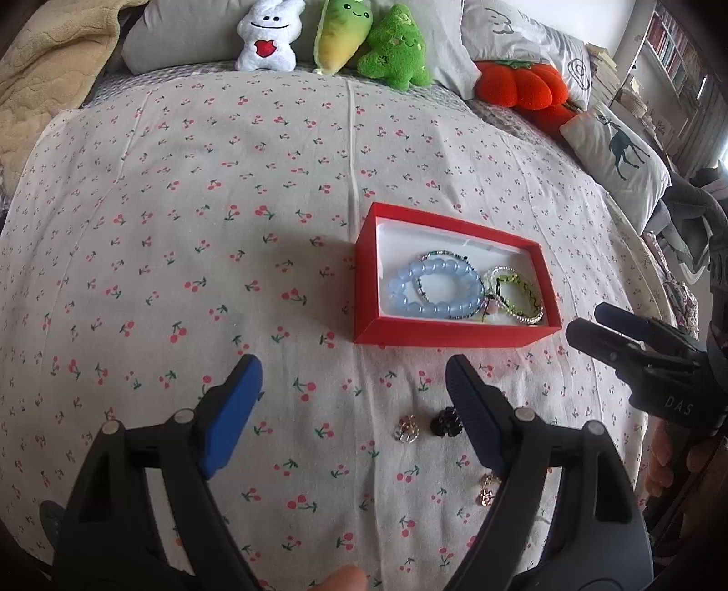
Query: What depth does the camera see the surface at (x=549, y=266) at in centimeters?
Result: Roughly 30.4 cm
Query: The red box located at (x=447, y=335) to the silver charm located at (x=405, y=427), how far in centimeters?
Result: Roughly 7.3 cm
Query: Please give distance of the surface at (x=457, y=365) from the surface at (x=549, y=266). Give it in centimeters.
Result: Roughly 30.4 cm
Query: Measure how far the surface at (x=483, y=135) and the surface at (x=232, y=358) are from each other. Give it in centimeters.
Result: Roughly 47.4 cm
Query: Distance of the red box located at (x=447, y=335) from the lens in centimeters?
Result: Roughly 19.2 cm
Query: the camera and the silver charm located at (x=405, y=427) more than 23 cm apart? Write 1 for yes and 0 for no.
Result: 0
